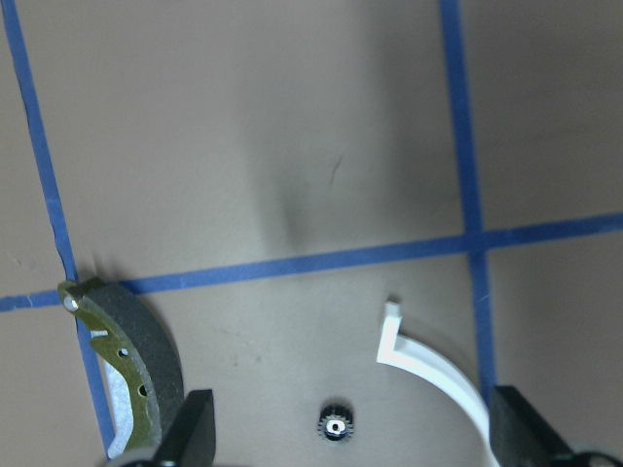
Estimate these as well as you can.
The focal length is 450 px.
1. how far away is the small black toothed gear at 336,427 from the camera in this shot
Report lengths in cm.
27.4 cm
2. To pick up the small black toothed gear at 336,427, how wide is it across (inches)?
0.8 in
